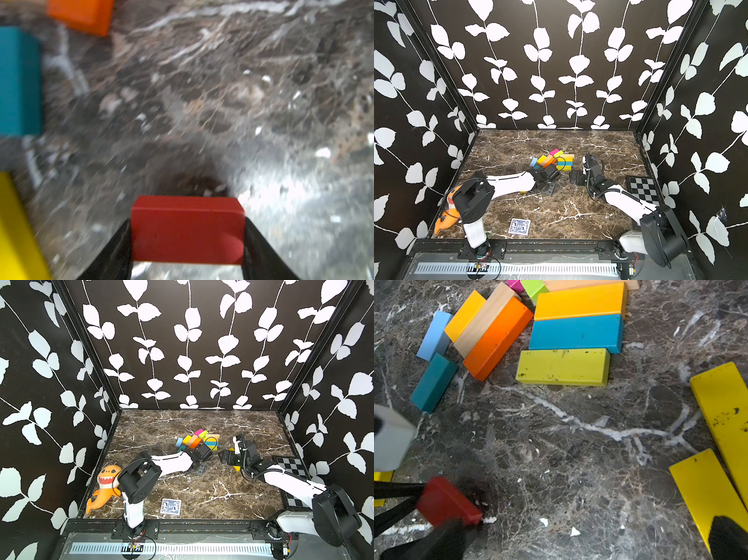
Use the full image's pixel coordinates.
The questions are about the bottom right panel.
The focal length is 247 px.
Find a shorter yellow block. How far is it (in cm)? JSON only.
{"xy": [705, 492], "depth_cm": 15.6}
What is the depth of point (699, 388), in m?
0.174
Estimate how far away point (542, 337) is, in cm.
24.0
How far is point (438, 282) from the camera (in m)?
0.359
